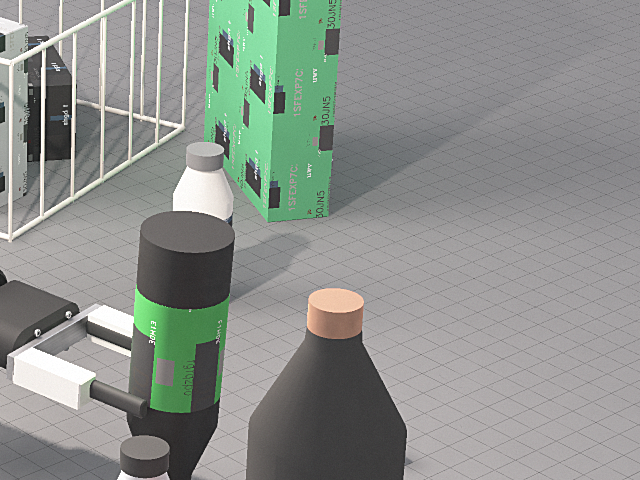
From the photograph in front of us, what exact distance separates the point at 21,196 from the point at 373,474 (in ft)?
3.028

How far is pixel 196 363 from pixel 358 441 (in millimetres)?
268

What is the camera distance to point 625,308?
83.26 inches

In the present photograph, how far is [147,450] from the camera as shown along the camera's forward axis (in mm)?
1559

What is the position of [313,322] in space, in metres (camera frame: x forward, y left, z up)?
(1.381, 0.004, -0.044)

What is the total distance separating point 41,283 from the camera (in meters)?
2.096

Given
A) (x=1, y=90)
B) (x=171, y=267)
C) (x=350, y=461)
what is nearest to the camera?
(x=350, y=461)

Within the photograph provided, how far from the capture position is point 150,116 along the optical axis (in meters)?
2.440

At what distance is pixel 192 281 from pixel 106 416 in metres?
0.324

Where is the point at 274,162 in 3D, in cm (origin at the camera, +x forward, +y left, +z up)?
(220.8, 3.9, 6.7)

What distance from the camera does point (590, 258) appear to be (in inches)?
86.66

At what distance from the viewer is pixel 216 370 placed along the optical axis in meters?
1.645

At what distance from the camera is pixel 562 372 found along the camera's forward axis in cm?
200.3

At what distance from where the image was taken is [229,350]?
2.006 metres

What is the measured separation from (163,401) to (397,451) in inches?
11.01

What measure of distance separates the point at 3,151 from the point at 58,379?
590mm

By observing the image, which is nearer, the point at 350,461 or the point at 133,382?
the point at 350,461

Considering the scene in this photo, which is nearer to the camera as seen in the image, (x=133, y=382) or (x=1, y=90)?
(x=133, y=382)

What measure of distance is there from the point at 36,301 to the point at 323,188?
55.3cm

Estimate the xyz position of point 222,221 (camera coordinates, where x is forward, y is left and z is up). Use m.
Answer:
(1.636, 0.062, 0.012)

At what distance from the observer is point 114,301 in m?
2.073

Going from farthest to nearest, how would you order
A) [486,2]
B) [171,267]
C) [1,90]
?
1. [486,2]
2. [1,90]
3. [171,267]

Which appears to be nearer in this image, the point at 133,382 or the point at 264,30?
the point at 133,382
